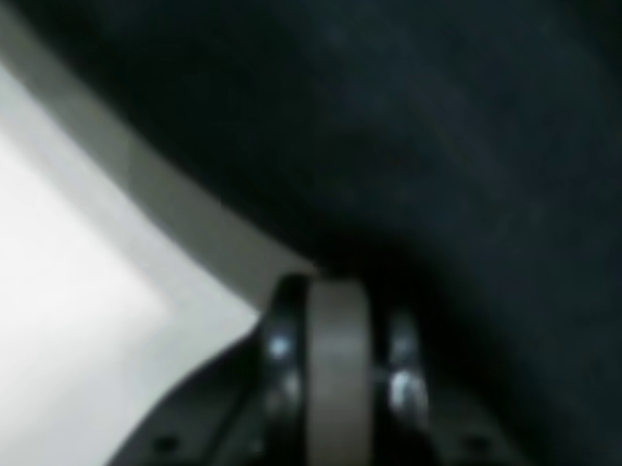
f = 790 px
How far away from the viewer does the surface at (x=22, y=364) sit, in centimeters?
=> The surface at (x=22, y=364) sits about 12.1 centimeters away.
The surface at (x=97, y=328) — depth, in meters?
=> The camera is 0.123 meters from the surface at (x=97, y=328).
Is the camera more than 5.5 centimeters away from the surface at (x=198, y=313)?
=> Yes
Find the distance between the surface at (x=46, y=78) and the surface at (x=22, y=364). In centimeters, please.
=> Straight line: 4.5 centimeters.
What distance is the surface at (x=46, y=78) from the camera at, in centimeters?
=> I'd estimate 12.8 centimeters.
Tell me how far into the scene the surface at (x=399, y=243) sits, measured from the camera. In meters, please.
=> Roughly 0.112 meters from the viewpoint.
